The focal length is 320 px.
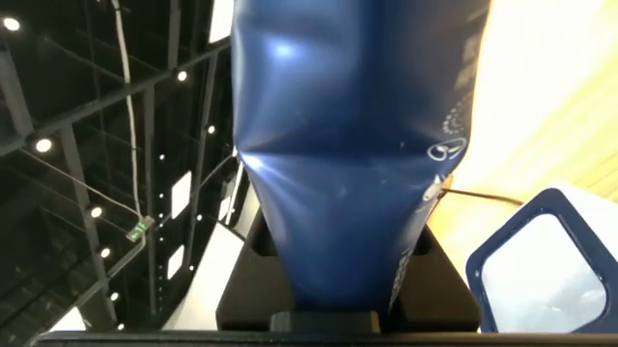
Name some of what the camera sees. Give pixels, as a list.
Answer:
- tube (352, 145)

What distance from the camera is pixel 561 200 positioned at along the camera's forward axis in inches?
7.42

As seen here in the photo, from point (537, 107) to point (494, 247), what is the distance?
0.862 feet

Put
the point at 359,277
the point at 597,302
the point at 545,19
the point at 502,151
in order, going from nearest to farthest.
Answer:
the point at 359,277 → the point at 597,302 → the point at 545,19 → the point at 502,151

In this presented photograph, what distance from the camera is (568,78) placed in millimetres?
361

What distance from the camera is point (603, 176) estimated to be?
0.272 m

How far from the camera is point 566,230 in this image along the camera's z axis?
0.588 feet

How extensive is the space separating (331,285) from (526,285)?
187 millimetres

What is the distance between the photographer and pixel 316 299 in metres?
0.066

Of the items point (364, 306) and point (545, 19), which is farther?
point (545, 19)

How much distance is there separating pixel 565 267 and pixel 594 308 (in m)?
0.027

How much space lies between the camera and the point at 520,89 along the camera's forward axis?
38.5 centimetres

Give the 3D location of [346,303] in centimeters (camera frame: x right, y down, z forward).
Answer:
(0.8, 2.7, 6.5)

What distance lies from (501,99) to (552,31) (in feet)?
0.287

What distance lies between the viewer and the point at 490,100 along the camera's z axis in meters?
0.409

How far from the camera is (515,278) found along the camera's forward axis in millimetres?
201

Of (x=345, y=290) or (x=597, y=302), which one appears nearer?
(x=345, y=290)

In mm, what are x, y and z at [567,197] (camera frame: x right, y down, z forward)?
(153, 14, 186)
